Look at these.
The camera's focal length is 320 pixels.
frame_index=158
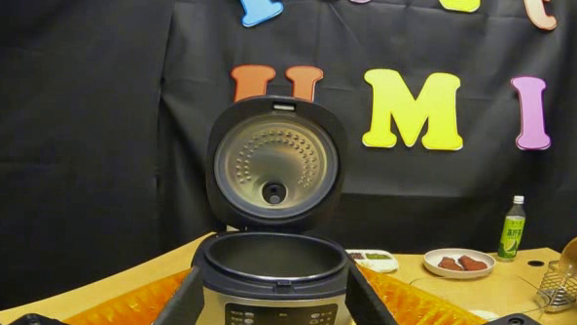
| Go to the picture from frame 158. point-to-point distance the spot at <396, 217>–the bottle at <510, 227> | 14.8 inches |
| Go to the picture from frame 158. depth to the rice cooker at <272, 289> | 11.6 inches |
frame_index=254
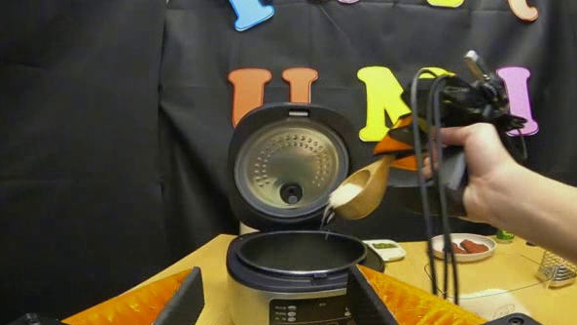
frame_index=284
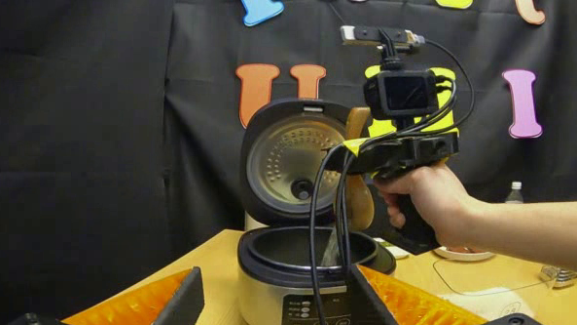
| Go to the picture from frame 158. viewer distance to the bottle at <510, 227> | 24.9 inches |
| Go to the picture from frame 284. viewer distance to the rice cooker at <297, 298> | 12.6 inches |
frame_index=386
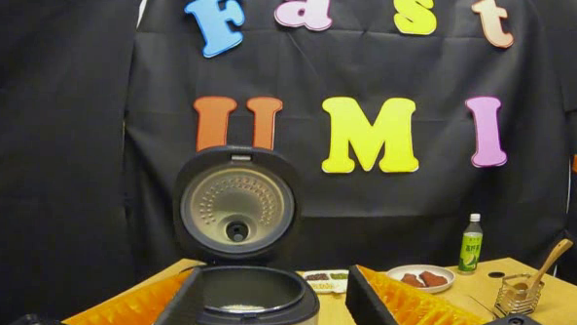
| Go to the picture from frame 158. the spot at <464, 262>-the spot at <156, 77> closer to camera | the spot at <464, 262> |
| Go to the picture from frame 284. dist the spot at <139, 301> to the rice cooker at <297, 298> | 9.9 inches |
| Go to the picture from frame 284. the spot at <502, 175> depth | 36.1 inches |
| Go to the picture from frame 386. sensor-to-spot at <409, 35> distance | 38.8 inches |
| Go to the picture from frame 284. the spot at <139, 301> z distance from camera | 4.2 inches |
